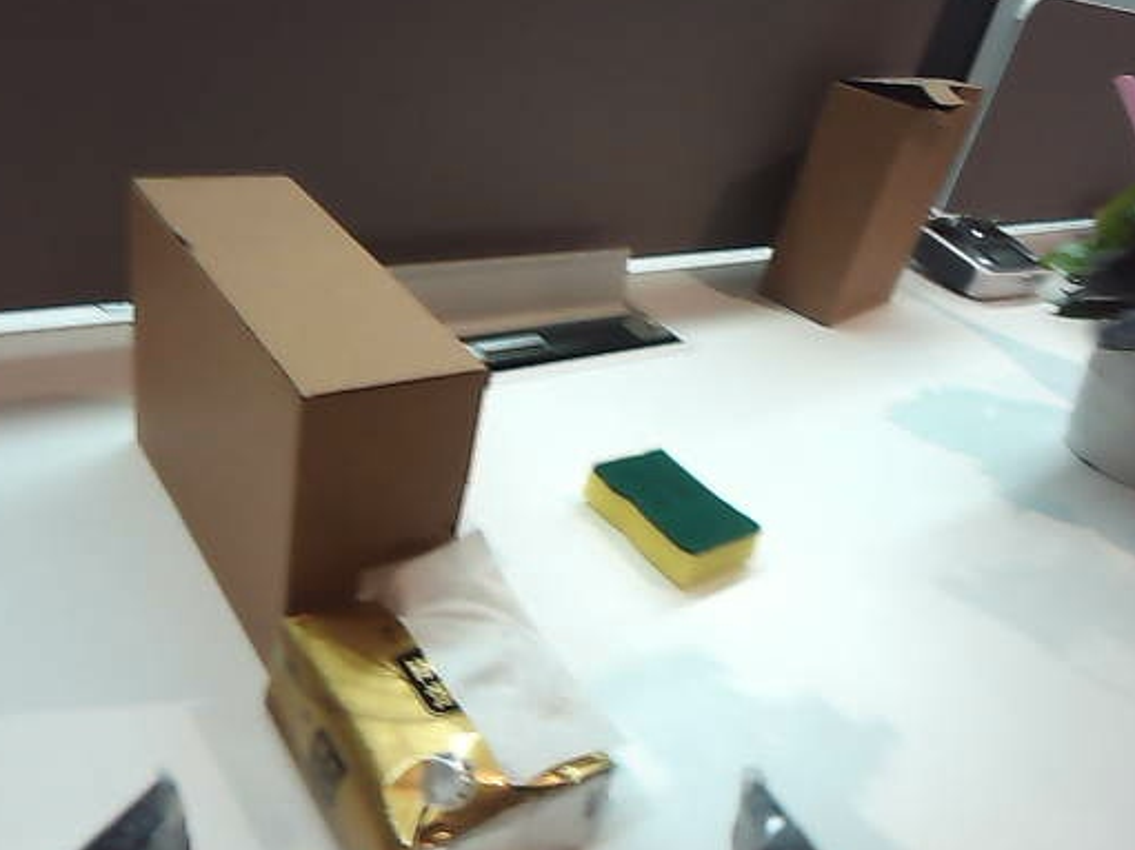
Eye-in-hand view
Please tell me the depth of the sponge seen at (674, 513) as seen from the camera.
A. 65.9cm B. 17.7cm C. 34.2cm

A. 65.9cm

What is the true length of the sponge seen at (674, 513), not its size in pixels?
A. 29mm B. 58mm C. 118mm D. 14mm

C. 118mm

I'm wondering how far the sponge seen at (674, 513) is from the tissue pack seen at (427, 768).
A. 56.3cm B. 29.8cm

B. 29.8cm

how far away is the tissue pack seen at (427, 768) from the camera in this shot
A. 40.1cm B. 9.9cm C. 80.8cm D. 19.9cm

A. 40.1cm

